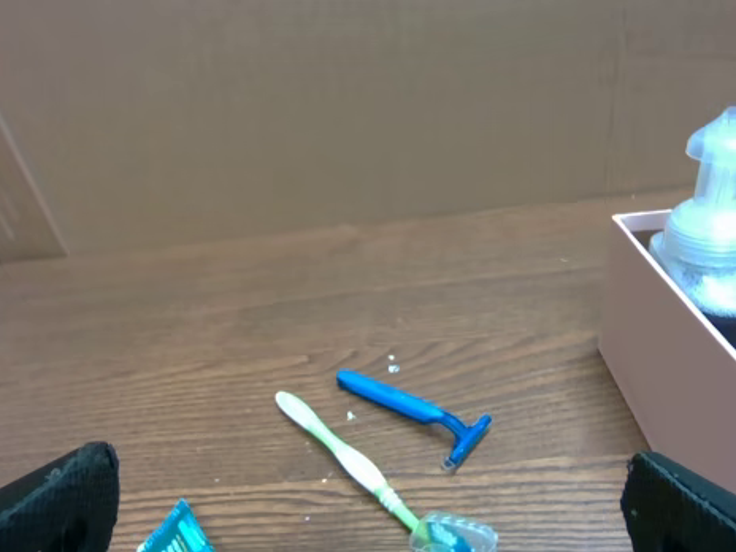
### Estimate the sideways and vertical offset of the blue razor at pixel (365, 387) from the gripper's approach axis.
left 0.8 centimetres / down 14.3 centimetres

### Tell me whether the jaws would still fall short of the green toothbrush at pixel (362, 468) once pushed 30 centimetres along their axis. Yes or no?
no

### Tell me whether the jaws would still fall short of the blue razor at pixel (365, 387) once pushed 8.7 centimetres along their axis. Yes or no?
yes

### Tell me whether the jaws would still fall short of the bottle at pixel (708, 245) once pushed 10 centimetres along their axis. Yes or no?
yes

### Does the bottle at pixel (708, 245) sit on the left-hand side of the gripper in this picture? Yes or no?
no

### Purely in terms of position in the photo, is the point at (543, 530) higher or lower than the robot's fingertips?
lower

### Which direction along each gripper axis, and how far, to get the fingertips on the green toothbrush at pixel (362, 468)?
left 0.8 centimetres / down 15.0 centimetres / forward 14.7 centimetres

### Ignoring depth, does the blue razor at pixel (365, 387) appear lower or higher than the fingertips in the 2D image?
higher

